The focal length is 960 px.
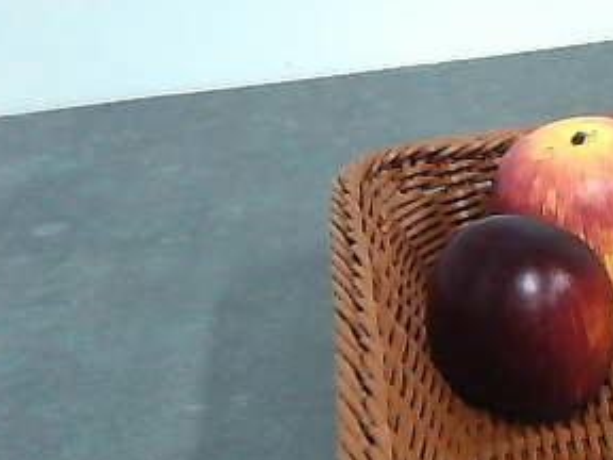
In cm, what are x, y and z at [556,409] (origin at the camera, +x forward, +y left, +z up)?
(30.3, -8.0, -5.8)

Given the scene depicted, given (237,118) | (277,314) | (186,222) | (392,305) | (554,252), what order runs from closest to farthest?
(554,252) → (392,305) → (277,314) → (186,222) → (237,118)

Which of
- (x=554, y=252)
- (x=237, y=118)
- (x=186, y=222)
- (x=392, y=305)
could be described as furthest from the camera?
(x=237, y=118)

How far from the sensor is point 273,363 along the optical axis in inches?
15.27

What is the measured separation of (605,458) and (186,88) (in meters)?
0.498

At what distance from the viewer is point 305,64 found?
717 millimetres

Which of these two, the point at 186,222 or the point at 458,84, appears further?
the point at 458,84

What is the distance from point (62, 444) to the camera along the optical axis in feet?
1.191

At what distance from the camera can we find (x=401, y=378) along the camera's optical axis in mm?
279

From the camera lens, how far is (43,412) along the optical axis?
0.384 metres

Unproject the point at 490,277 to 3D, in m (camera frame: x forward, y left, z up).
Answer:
(0.295, -0.056, -0.014)

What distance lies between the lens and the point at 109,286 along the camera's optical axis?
1.542ft

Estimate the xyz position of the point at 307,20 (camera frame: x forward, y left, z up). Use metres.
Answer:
(0.704, -0.003, 0.145)

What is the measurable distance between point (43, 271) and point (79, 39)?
0.857ft

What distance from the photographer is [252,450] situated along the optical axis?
1.114 ft

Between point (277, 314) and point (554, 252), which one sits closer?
point (554, 252)

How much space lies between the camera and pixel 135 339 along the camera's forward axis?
16.64 inches

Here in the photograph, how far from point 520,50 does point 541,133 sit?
38.1cm

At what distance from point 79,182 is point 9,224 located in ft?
0.188

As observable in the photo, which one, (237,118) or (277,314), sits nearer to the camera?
(277,314)

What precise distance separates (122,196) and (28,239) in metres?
0.059

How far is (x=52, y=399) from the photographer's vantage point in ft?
1.283

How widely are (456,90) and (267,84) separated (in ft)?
0.470
